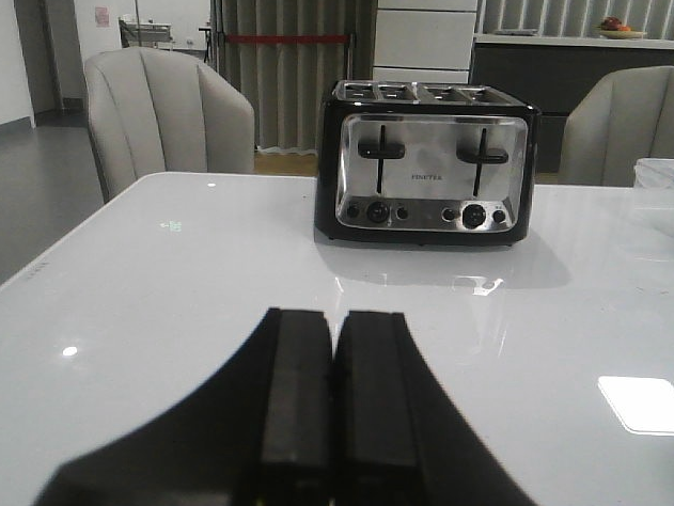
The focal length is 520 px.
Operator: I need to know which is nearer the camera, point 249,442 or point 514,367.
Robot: Point 249,442.
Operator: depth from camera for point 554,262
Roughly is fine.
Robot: 631 mm.
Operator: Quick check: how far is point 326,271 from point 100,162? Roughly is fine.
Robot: 994 mm.
